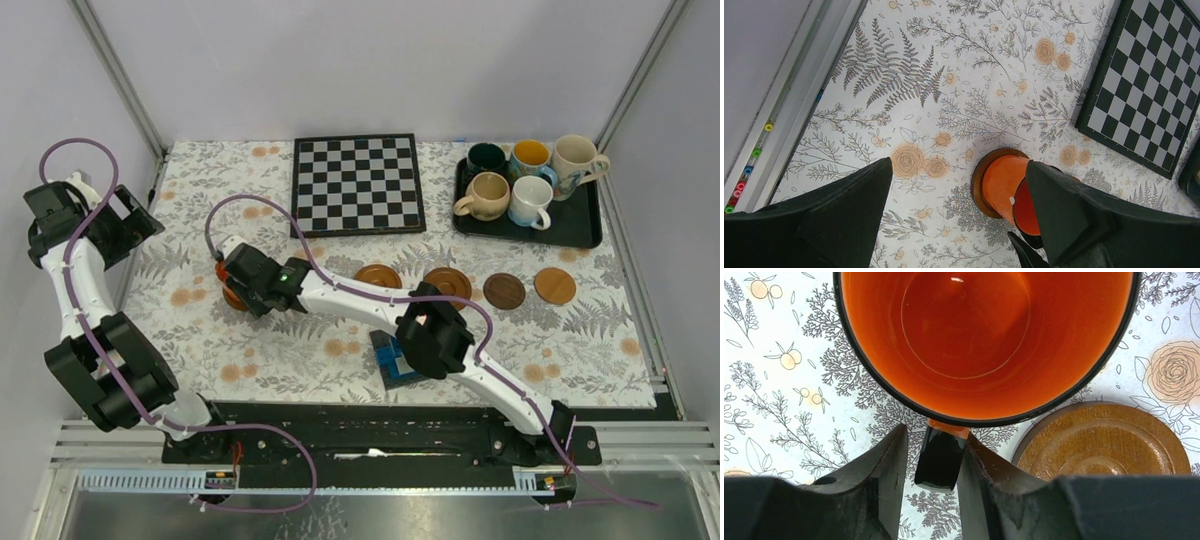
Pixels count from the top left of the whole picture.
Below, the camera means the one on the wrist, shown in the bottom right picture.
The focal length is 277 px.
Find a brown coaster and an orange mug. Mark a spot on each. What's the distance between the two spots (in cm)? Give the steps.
Brown coaster: at (1105, 444), depth ≈ 17.0 cm
Orange mug: at (987, 322), depth ≈ 15.7 cm
Difference in the image plane ≈ 10.5 cm
Depth difference = 17.0 - 15.7 = 1.3 cm
Total distance = √(difference in the image plane² + depth difference²) = √(10.5² + 1.3²) = 10.6 cm
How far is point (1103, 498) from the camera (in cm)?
3.2
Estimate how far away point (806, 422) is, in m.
0.184
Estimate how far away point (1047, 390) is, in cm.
8.9
